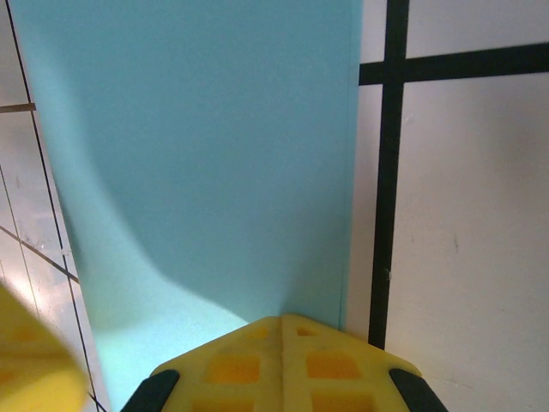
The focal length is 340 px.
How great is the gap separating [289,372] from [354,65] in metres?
0.059

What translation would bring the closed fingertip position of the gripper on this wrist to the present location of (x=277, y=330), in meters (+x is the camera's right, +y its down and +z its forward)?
(-0.001, -0.006, -0.013)

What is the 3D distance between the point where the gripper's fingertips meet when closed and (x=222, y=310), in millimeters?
26

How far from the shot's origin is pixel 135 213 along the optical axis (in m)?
0.133

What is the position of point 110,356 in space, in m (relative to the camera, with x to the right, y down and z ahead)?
(-0.097, 0.087, 0.198)

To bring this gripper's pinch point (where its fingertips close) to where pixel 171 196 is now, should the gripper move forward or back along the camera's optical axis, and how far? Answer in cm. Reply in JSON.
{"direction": "forward", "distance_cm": 2.1}

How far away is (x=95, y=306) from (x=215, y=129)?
0.501 feet

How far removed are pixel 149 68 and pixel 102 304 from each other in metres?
0.136

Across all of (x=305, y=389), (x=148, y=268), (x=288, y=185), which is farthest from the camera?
(x=148, y=268)

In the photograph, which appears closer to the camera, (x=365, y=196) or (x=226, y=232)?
(x=365, y=196)

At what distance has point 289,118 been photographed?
7.6 centimetres

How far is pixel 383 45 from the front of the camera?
6.0cm

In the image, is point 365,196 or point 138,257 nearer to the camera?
point 365,196

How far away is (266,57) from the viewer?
2.99 inches

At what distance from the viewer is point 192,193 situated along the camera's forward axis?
0.346 ft

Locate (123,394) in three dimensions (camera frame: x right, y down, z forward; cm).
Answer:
(-8.8, 10.8, 19.7)

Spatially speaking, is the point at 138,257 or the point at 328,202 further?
the point at 138,257

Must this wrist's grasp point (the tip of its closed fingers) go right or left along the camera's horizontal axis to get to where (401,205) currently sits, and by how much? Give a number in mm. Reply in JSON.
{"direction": "right", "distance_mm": 22}

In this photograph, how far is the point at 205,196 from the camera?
10.2 cm

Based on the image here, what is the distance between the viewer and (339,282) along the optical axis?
0.079m

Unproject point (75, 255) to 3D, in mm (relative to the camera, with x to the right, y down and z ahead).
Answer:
(-113, 26, 192)

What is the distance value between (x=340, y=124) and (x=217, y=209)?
46 millimetres

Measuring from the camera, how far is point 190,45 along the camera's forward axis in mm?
91

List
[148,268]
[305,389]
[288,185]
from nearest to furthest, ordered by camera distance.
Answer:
[305,389] → [288,185] → [148,268]

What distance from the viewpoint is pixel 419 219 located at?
64mm

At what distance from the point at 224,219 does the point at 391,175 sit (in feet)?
0.167

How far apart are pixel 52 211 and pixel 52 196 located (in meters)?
0.011
